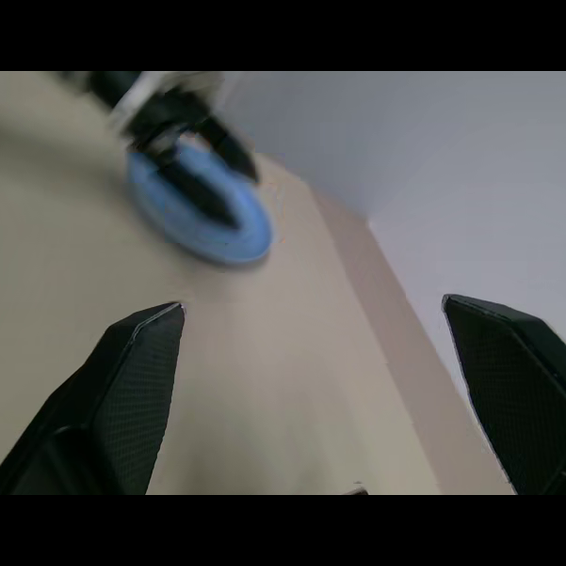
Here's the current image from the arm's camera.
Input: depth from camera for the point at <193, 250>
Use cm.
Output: It's about 39.0 cm away.
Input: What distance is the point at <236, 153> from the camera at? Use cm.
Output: About 33.4 cm from the camera.
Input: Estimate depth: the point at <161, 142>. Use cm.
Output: Maybe 27.3 cm.
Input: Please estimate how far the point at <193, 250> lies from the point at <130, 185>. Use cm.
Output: That's roughly 9.2 cm.
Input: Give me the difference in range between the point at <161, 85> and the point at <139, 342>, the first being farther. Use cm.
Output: Something like 17.6 cm.
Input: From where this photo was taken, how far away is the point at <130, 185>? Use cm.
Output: Its depth is about 37.9 cm.
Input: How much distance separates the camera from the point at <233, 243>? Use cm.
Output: I'd say 41.2 cm.
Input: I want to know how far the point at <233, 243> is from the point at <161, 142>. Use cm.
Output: Close to 15.5 cm.
